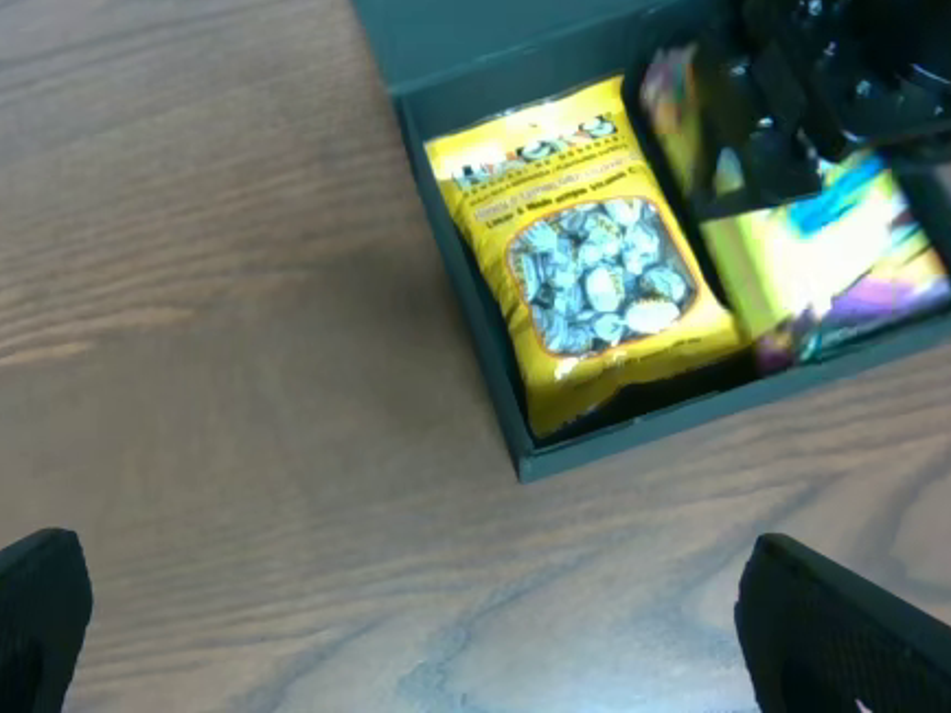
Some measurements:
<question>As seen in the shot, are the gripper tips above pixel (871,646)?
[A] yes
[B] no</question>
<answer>A</answer>
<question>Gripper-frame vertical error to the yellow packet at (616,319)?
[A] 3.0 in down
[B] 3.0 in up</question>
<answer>A</answer>
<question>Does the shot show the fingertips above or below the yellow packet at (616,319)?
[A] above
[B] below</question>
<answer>B</answer>
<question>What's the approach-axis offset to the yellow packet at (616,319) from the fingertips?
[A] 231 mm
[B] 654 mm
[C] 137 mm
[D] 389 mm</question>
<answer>A</answer>
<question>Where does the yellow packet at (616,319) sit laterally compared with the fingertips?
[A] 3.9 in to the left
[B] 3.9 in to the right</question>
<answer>B</answer>
